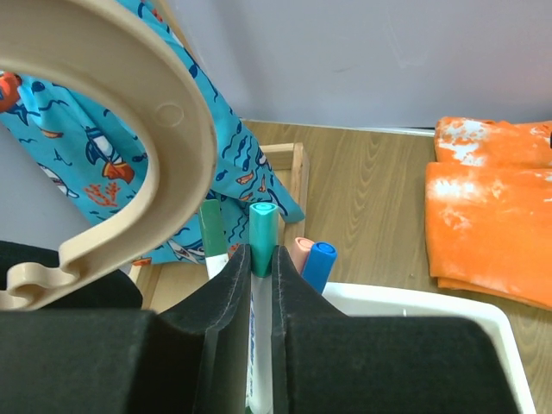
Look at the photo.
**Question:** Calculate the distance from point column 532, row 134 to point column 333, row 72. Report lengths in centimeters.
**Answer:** ~30.9 cm

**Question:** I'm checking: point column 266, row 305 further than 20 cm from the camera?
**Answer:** no

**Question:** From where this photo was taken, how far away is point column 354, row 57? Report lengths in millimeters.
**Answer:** ~543 mm

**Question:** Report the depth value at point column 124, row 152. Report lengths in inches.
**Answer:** ~12.5 in

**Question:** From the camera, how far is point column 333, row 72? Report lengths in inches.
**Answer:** ~22.7 in

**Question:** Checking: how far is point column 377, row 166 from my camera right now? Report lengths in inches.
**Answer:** ~21.2 in

